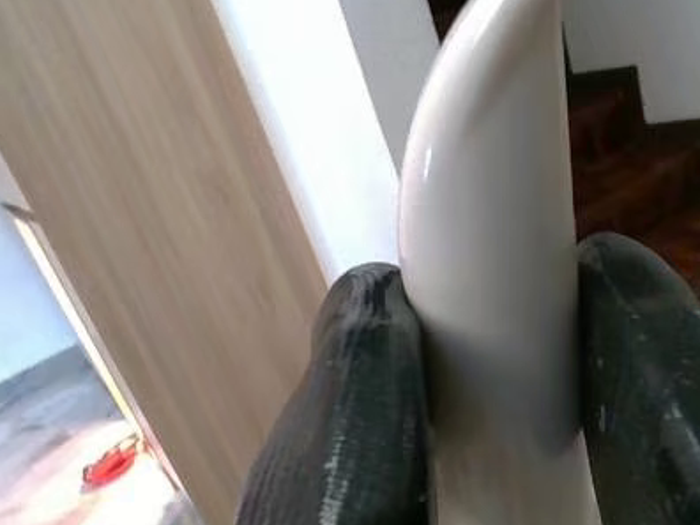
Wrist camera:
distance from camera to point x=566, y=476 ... 88 mm
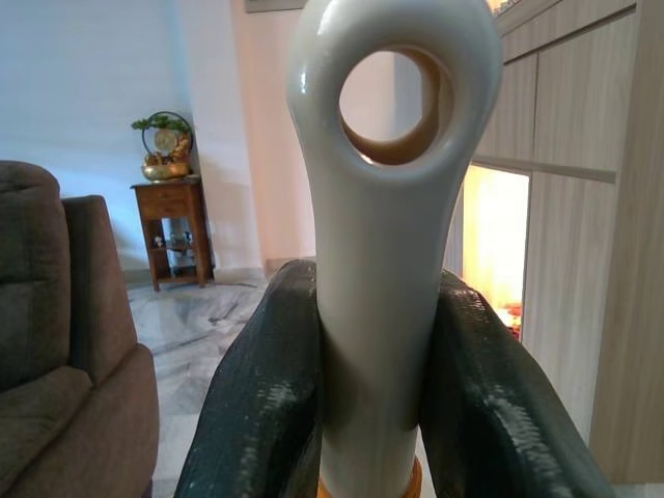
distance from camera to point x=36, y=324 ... 771 mm
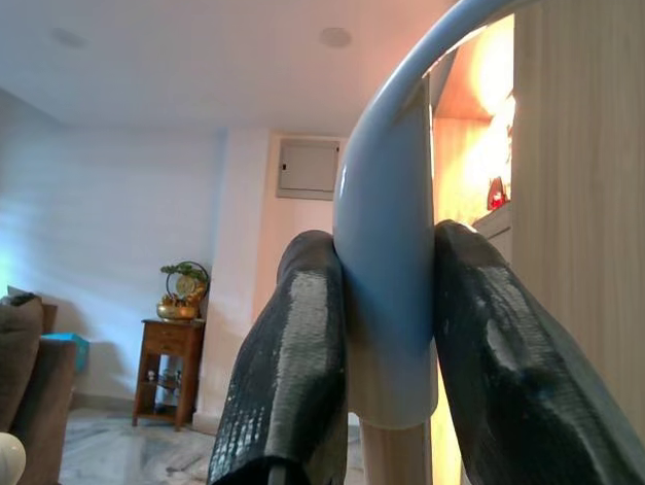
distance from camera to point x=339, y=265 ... 86 mm
